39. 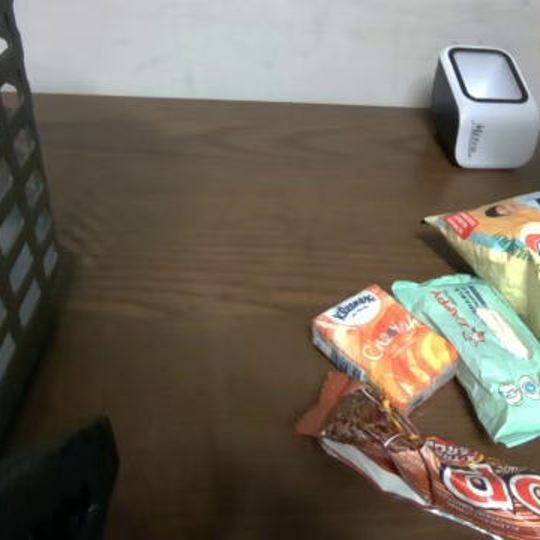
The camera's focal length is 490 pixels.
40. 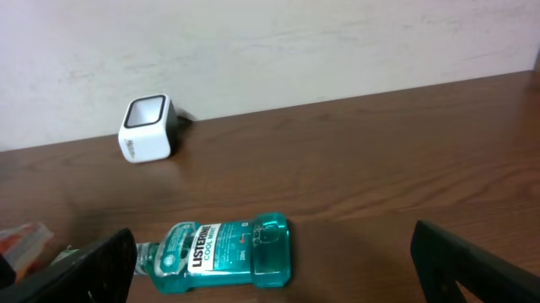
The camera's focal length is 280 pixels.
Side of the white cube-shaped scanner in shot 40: left.
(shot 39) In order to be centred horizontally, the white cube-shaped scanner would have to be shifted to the left.
